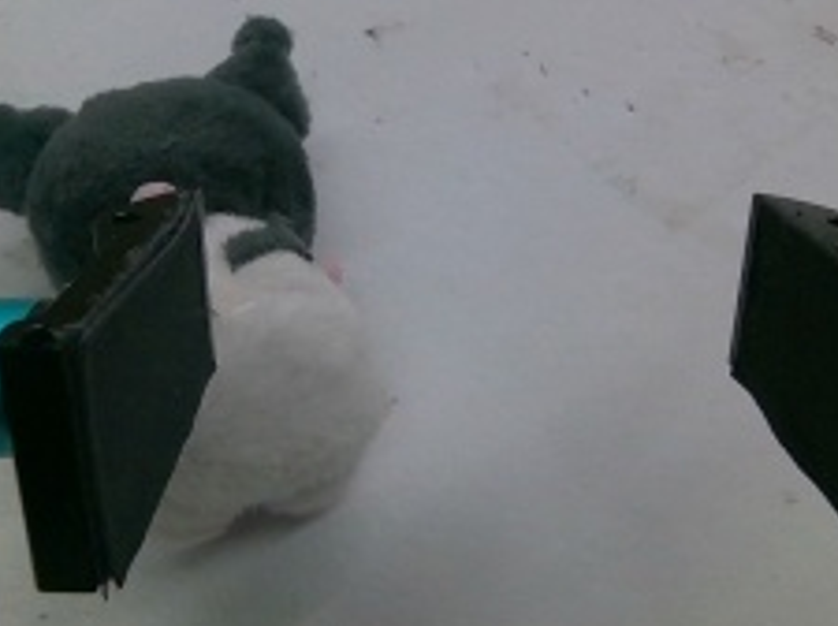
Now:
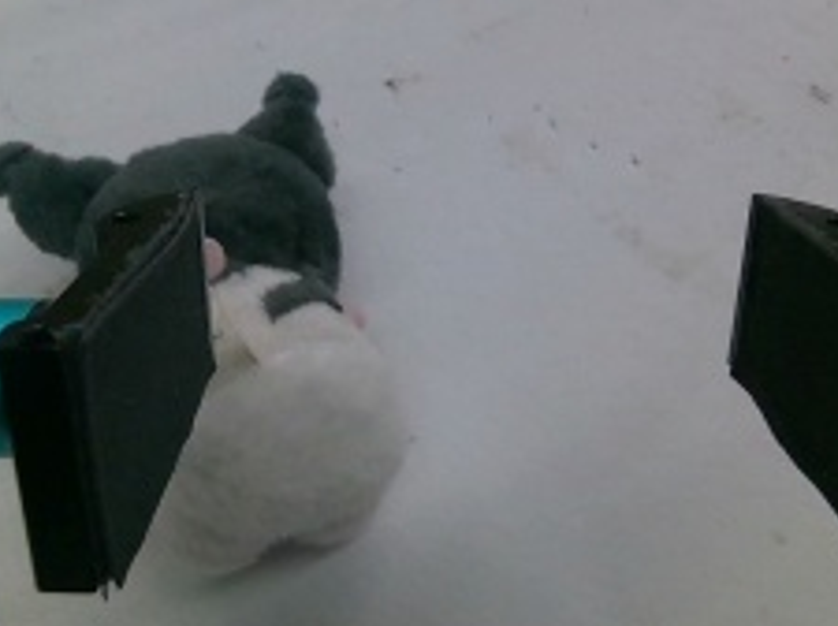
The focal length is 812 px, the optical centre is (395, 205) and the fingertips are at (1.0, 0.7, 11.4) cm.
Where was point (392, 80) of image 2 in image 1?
[374, 29]
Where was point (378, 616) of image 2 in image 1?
[358, 590]
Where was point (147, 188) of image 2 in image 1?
[101, 133]
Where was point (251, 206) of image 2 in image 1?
[213, 150]
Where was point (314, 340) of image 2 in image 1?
[281, 292]
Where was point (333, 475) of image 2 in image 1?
[301, 436]
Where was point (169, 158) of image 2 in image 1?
[125, 102]
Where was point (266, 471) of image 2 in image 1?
[225, 433]
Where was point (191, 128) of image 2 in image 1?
[155, 74]
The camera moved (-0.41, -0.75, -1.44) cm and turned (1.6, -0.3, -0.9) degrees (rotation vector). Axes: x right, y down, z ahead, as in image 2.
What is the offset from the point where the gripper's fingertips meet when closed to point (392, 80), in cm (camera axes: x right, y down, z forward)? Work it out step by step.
In image 1: (374, 29)
Lens distortion: small
Corrected for the turn = (374, 29) rotated by (-1.6, 0.3, 0.9) degrees = (381, 52)
Disparity in y = 52 - 80 = -28 px
Pixels from centre = 52 - 205 = -153 px
Depth = (focal length * move down - pixels from centre * move ahead) / disparity = (812 * (-0.75) - (-153) * (-1.44)) / (-28) = (-609 - 220.32) / (-28) = -829.32 / (-28) = 29.6 cm
Right of the camera = (x - centre x) * depth / focal length = (392 - 395) * 29.6 / 812 = -0.1 cm
Down from the camera = (y - centre y) * depth / focal length = (80 - 205) * 29.6 / 812 = -4.6 cm
From the fingertips = (right, down, depth) - fingertips = (-0.1, -4.6, 29.6) - (1.0, 0.7, 11.4) = (-1.1, -5.3, 18.2) cm
Between the fingers? no
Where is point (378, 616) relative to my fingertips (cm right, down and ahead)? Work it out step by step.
In image 1: (358, 590)
Lens distortion: small
Corrected for the turn = (358, 590) rotated by (-1.6, 0.3, 0.9) degrees = (355, 617)
Disparity in x = 355 - 378 = -23 px
Pixels from centre = 355 - 395 = -40 px
Depth = (focal length * move right - pixels from centre * move ahead) / disparity = (812 * (-0.41) - (-40) * (-1.44)) / (-23) = (-332.92 - 57.6) / (-23) = -390.52 / (-23) = 17.0 cm
Right of the camera = (x - centre x) * depth / focal length = (378 - 395) * 17.0 / 812 = -0.4 cm
Down from the camera = (y - centre y) * depth / focal length = (616 - 205) * 17.0 / 812 = 8.6 cm
From the fingertips = (right, down, depth) - fingertips = (-0.4, 8.6, 17.0) - (1.0, 0.7, 11.4) = (-1.4, 7.9, 5.6) cm
Between the fingers? no
